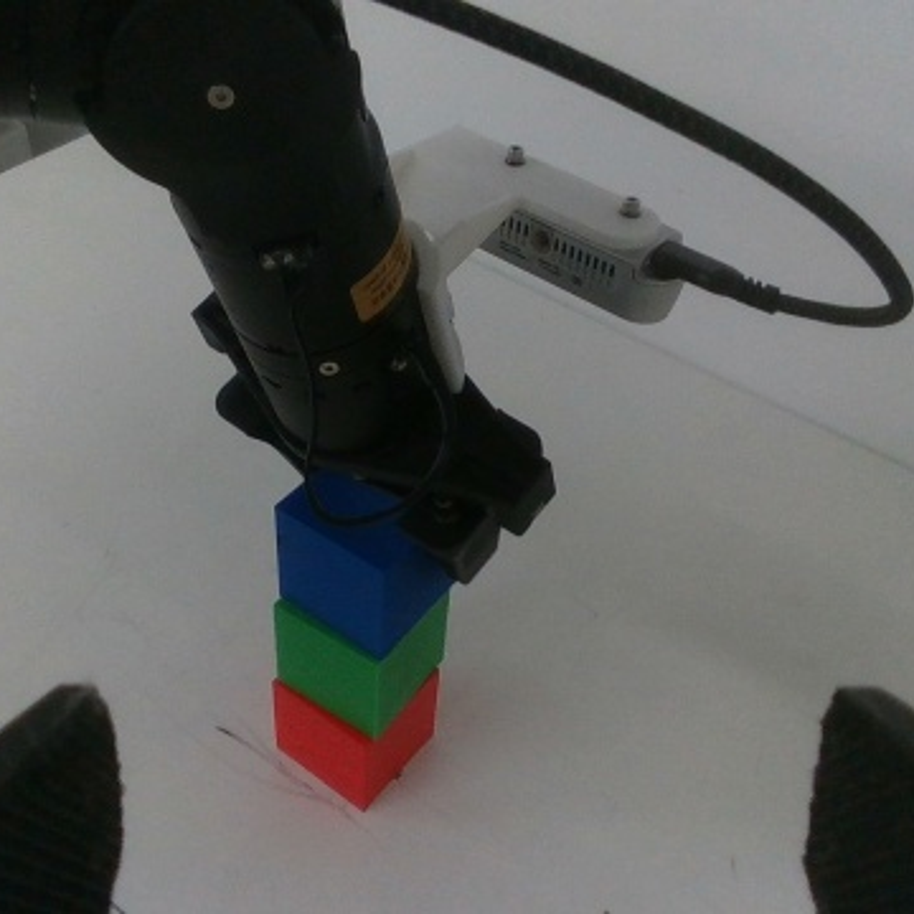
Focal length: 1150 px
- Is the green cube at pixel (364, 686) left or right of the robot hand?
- left
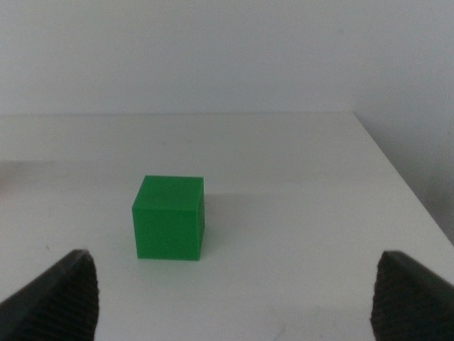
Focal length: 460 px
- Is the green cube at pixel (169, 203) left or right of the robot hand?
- left
